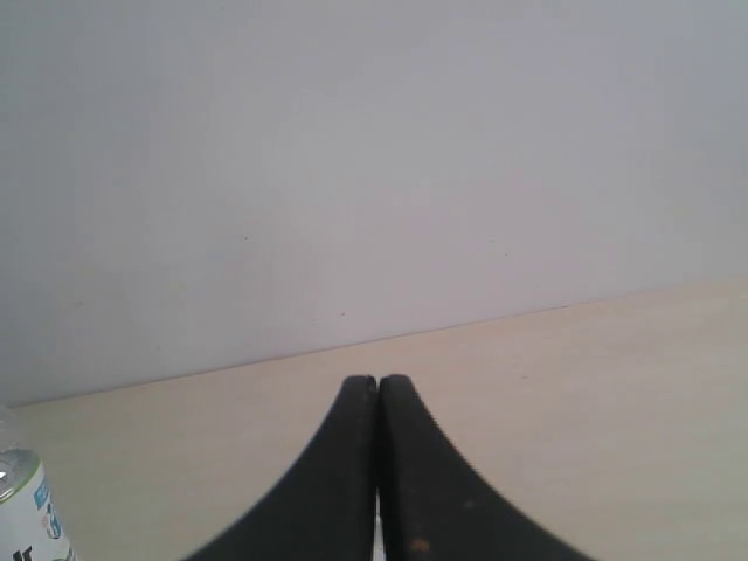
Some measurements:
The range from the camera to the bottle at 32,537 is 32.4cm.
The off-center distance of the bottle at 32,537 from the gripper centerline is 19.0cm to the left.
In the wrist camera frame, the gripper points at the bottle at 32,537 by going down.
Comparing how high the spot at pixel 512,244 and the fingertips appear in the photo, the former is higher.
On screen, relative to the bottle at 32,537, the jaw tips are higher.
